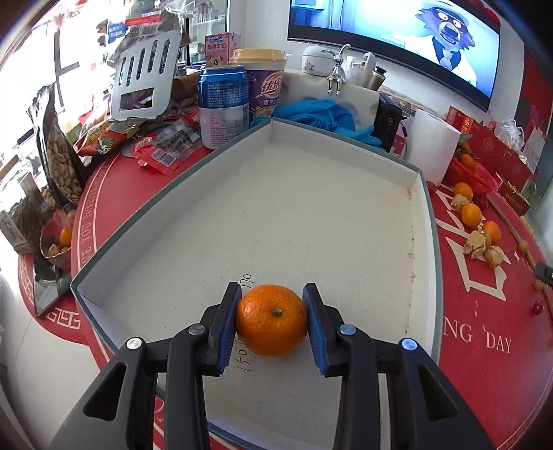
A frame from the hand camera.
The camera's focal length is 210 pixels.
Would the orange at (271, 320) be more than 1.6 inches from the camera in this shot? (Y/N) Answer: Y
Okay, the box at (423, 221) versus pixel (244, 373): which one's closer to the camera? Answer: pixel (244, 373)
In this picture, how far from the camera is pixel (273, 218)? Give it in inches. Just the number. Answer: 7.0
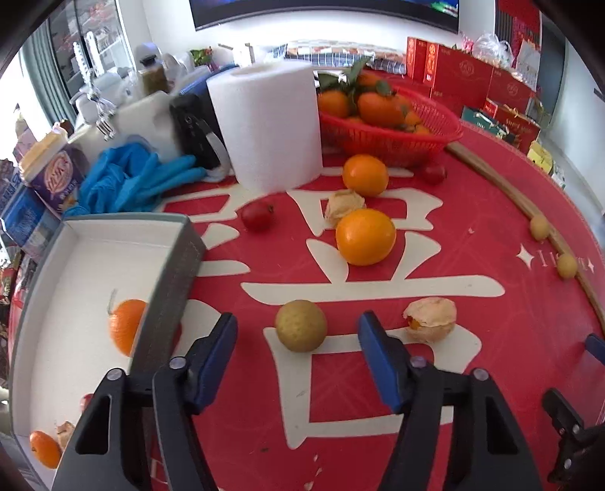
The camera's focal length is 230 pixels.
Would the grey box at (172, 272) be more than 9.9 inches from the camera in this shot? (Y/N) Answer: N
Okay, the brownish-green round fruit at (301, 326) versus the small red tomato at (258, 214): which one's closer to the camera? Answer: brownish-green round fruit
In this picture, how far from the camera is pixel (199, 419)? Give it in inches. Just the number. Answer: 3.9
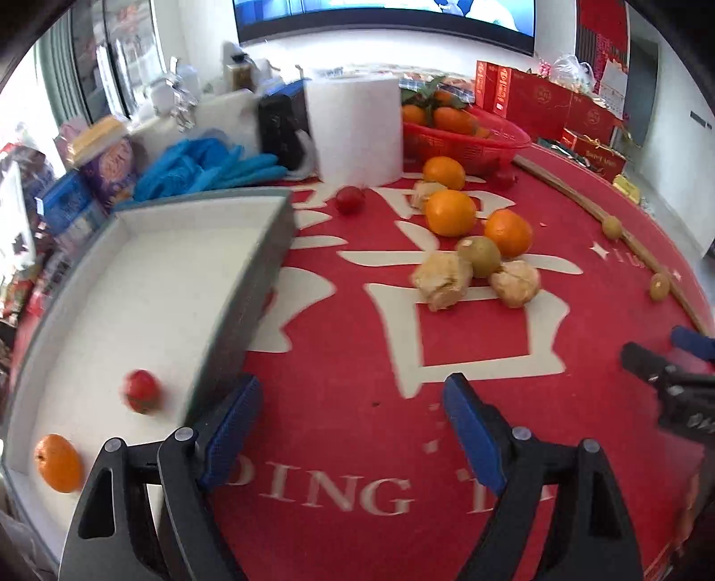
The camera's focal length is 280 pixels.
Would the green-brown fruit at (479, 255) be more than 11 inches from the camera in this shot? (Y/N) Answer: N
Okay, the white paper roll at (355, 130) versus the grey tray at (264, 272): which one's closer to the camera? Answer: grey tray
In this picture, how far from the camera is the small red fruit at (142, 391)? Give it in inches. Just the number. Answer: 4.0
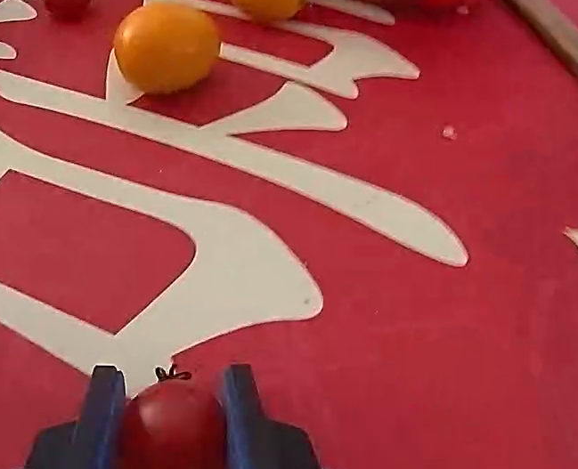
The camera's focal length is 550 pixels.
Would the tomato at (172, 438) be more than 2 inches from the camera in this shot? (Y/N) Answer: Y
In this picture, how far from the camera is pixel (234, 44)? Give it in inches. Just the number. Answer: 8.6
